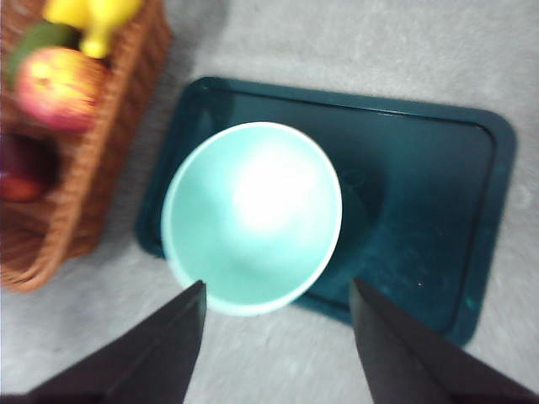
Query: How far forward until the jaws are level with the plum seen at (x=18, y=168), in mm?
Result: 207mm or so.
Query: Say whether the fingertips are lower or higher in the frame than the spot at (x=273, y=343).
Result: In the frame, the fingertips appear higher than the spot at (x=273, y=343).
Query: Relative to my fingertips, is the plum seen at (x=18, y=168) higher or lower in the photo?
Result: The plum seen at (x=18, y=168) is higher in the photo.
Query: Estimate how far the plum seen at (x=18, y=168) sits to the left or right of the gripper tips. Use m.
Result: Probably 0.218m to the left.
